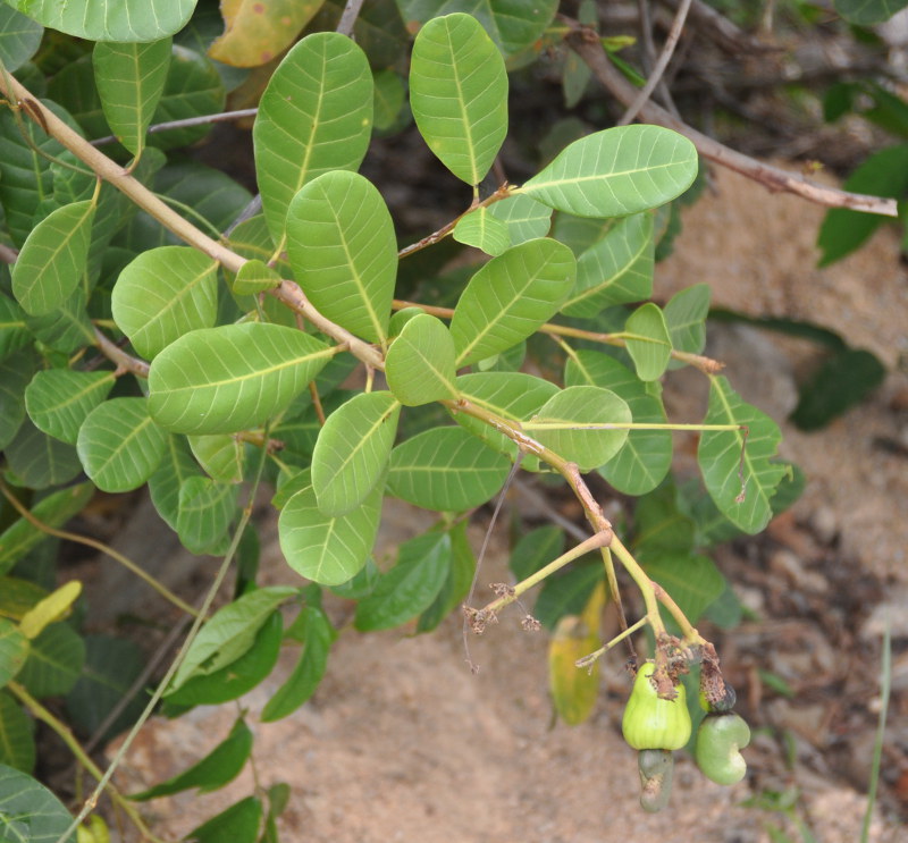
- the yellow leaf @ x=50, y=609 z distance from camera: 1.047 m.
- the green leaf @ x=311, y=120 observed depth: 0.868 m.
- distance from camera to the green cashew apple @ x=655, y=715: 0.744 m.
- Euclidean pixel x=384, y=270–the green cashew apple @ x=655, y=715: 0.271 m.
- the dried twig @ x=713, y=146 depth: 1.127 m.
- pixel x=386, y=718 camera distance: 1.358 m.
